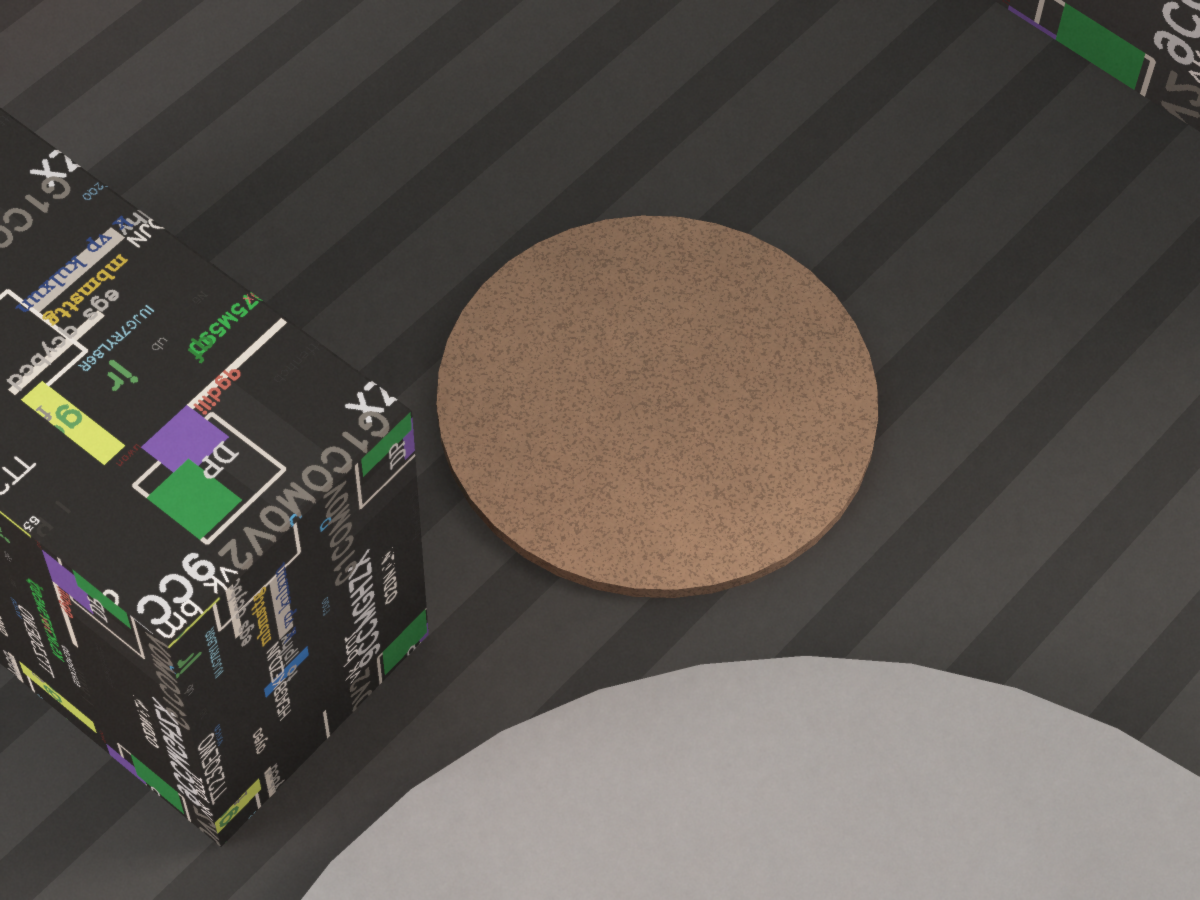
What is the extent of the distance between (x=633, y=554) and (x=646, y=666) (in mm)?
27

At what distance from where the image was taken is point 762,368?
0.62 meters

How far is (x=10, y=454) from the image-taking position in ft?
1.63

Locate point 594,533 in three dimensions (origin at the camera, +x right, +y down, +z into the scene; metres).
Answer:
(-0.001, 0.019, 0.597)

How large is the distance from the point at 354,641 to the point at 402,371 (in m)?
0.09

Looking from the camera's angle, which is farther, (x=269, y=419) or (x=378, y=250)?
(x=378, y=250)

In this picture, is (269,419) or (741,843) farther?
(741,843)

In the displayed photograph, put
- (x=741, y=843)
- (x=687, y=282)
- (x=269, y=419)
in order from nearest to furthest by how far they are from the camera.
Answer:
1. (x=269, y=419)
2. (x=741, y=843)
3. (x=687, y=282)

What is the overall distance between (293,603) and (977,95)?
0.825 ft

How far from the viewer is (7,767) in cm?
56.9

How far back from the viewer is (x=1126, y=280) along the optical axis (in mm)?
641

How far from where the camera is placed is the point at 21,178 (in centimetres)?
53.1

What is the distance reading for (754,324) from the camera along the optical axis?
2.059 ft

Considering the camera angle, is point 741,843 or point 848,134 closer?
point 741,843

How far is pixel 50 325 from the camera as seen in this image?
0.51 metres

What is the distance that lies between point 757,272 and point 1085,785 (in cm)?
15.4

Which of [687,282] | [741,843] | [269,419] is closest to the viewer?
[269,419]

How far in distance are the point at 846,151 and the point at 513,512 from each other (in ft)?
0.44

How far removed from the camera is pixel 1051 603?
1.952 feet

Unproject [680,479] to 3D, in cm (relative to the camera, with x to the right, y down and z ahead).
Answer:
(1.9, 0.7, 60.5)

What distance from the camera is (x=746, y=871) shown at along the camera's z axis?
55.2cm

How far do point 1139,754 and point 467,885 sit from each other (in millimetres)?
144

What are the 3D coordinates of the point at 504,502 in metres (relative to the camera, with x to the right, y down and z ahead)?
(-0.022, 0.012, 0.601)
